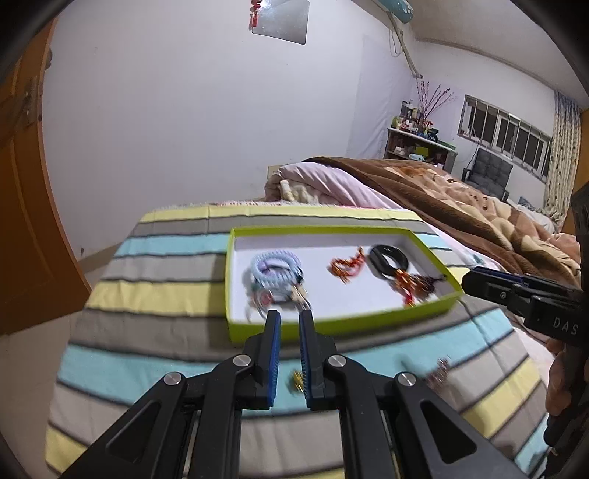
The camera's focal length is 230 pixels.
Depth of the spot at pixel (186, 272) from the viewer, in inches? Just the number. 10.2
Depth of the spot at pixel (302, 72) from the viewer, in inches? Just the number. 43.6
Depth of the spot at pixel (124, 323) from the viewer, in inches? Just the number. 7.2
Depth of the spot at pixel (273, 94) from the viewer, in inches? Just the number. 43.6
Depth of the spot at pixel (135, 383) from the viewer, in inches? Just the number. 5.4
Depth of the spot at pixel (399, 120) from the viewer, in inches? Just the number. 77.1
